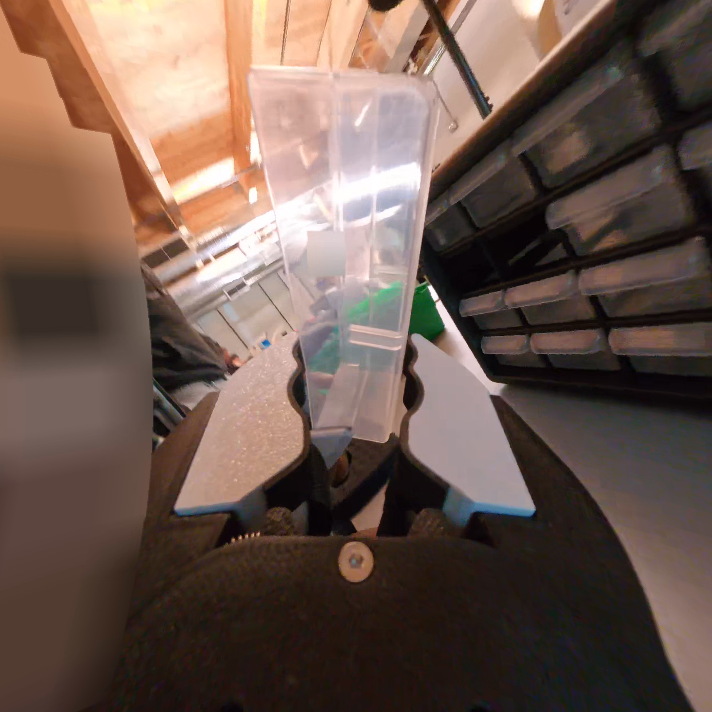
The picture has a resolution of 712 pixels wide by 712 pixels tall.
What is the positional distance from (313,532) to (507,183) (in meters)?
0.271

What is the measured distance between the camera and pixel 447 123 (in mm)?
4926

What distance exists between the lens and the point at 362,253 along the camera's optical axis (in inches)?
3.46

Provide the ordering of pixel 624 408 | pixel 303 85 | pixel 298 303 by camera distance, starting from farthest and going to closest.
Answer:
pixel 624 408
pixel 298 303
pixel 303 85

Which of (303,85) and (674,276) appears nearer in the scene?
(303,85)

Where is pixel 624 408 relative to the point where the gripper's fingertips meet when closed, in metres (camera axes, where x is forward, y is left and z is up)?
(0.071, -0.194, -0.046)

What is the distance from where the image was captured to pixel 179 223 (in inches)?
169.61

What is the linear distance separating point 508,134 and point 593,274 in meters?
0.098

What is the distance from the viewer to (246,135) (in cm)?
373.7

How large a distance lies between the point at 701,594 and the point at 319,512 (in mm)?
177

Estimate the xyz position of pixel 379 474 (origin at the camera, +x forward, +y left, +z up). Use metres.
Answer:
(0.308, -0.025, -0.123)

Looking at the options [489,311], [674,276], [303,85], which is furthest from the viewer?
[489,311]

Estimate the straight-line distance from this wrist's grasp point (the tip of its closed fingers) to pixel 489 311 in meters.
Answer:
0.175

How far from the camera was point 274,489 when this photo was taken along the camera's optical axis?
0.066 m

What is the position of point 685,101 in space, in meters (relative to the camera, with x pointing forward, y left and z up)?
(0.120, -0.133, 0.102)

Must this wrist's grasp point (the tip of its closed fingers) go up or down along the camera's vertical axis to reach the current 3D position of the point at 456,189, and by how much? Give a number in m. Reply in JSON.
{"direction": "up", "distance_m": 0.114}

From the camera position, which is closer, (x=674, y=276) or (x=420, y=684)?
(x=420, y=684)

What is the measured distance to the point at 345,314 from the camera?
0.103 metres

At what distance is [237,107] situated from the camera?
11.354 ft

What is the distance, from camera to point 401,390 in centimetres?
46.8

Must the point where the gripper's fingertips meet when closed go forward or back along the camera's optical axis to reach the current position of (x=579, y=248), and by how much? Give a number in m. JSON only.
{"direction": "forward", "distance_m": 0.042}

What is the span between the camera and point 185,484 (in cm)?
6.6

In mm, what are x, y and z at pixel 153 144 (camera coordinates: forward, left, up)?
(3341, 2267, 2371)

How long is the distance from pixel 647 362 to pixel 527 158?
0.503 ft

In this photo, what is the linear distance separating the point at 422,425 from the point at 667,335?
188mm

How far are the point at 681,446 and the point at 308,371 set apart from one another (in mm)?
218

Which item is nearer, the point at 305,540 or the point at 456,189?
the point at 305,540
